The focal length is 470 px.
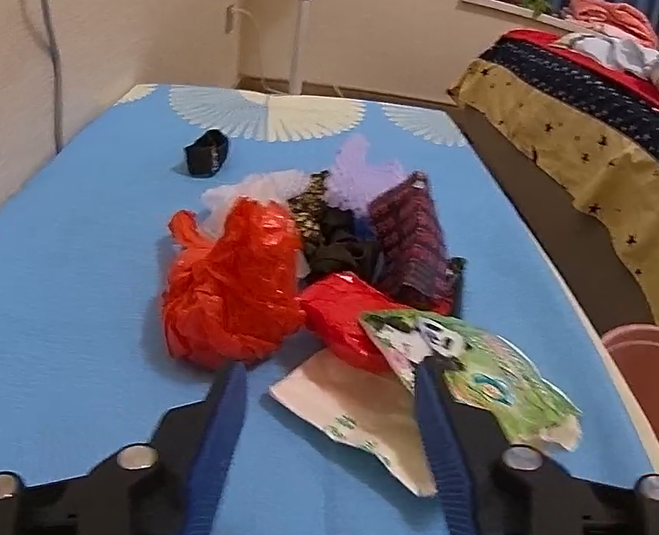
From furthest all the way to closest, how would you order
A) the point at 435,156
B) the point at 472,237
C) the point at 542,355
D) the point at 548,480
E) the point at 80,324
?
the point at 435,156 > the point at 472,237 > the point at 542,355 > the point at 80,324 > the point at 548,480

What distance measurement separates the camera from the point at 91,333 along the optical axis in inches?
10.05

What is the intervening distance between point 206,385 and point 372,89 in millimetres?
1564

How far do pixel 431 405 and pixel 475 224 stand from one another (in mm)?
339

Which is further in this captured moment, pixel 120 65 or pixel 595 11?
pixel 595 11

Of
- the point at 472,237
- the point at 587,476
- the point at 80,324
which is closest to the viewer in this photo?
the point at 587,476

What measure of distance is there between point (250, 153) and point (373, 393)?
0.322 meters

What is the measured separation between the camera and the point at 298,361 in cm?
26.5

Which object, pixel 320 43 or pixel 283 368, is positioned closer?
pixel 283 368

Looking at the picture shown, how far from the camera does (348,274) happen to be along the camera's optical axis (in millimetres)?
300

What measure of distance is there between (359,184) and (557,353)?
0.615 feet

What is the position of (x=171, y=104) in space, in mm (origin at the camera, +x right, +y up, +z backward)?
(-207, 212, -570)

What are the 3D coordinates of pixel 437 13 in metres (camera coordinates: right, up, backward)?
(0.378, 0.886, -1.455)

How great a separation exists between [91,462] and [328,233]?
0.727 ft

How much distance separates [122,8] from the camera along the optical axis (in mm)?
502

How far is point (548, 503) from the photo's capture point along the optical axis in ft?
0.206

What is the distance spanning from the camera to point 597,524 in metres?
0.062

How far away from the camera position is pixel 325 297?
0.264m

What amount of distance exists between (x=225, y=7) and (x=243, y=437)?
4.123 feet

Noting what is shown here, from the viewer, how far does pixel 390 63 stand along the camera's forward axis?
1.565 m

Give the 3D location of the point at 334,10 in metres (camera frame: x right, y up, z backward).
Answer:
(0.016, 0.870, -1.437)

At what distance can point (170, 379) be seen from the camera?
241 millimetres

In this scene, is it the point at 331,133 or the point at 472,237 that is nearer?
the point at 472,237
